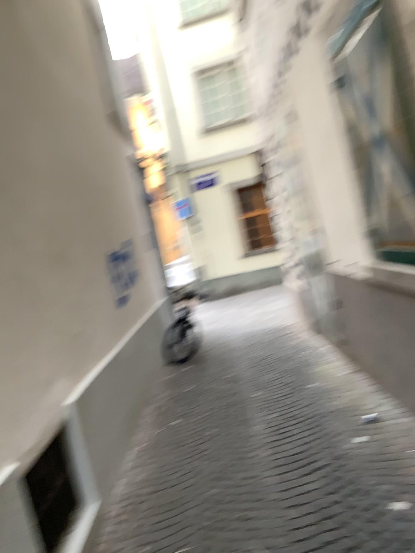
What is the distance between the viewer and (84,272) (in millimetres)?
3621

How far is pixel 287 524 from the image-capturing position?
7.80 ft

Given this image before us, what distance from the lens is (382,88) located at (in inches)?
101

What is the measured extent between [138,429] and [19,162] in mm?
2379

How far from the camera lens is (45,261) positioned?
276cm

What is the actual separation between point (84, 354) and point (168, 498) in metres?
1.06

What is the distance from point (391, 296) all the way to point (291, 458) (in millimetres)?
1296

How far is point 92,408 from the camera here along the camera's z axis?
2865mm

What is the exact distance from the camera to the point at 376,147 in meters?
2.81

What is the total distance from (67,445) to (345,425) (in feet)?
6.27

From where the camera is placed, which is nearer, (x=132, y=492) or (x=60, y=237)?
(x=132, y=492)

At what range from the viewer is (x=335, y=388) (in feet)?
13.3

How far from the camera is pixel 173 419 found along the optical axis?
4109 millimetres

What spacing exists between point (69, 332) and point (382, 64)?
238 cm

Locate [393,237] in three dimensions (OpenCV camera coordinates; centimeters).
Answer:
(115, -23, 288)

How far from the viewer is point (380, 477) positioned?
2.56 m

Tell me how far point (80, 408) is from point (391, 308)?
2.17 m

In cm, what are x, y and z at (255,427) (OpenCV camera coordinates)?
(37, 120, 365)

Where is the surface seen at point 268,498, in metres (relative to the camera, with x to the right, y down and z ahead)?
(0.34, 1.27, 2.64)
